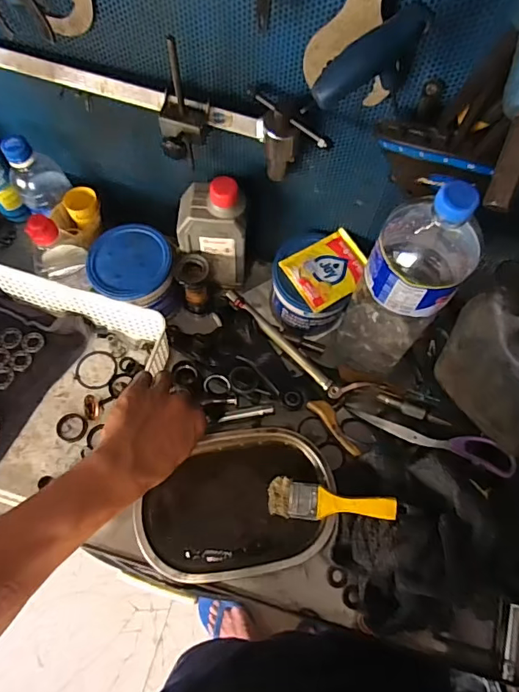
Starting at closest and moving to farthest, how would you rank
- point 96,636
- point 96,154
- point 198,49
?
point 198,49
point 96,154
point 96,636

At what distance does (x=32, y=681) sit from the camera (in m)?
1.193

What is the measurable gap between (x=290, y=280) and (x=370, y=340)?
0.145 metres

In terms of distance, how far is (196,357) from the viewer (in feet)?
2.033

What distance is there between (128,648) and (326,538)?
0.976 m

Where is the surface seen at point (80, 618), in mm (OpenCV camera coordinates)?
(-469, 714, 1255)

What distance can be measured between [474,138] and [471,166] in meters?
0.025

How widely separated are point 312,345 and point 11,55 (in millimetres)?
456

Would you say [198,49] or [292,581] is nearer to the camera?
[198,49]

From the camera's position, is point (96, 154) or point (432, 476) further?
point (96, 154)

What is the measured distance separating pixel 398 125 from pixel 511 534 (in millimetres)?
427

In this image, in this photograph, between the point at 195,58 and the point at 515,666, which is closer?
the point at 195,58

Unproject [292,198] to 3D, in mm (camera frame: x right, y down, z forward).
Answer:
(40, -179, 579)

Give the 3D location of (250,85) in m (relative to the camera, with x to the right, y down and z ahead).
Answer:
(-0.008, -0.245, 0.451)

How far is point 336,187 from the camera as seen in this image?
0.544m

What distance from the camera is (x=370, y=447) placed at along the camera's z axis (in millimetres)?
569

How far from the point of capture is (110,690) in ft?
3.877

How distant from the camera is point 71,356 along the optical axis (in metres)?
0.624

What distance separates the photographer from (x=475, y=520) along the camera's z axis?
0.486 m

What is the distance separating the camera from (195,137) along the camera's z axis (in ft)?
1.506

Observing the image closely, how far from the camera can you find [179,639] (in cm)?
121.3

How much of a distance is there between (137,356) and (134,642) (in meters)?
0.970

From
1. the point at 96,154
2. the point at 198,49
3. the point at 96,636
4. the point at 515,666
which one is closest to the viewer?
the point at 198,49
